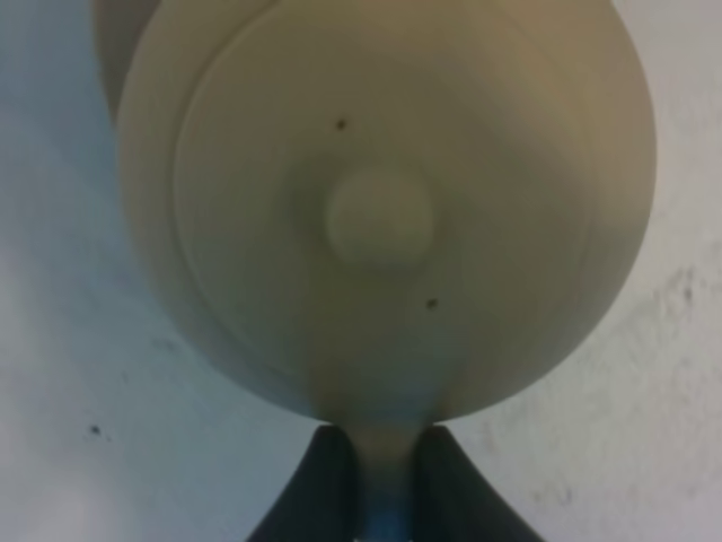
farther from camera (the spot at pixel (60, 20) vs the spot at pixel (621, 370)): The spot at pixel (621, 370)
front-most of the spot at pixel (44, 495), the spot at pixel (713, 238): The spot at pixel (713, 238)
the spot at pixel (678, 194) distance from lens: 16.9 centimeters
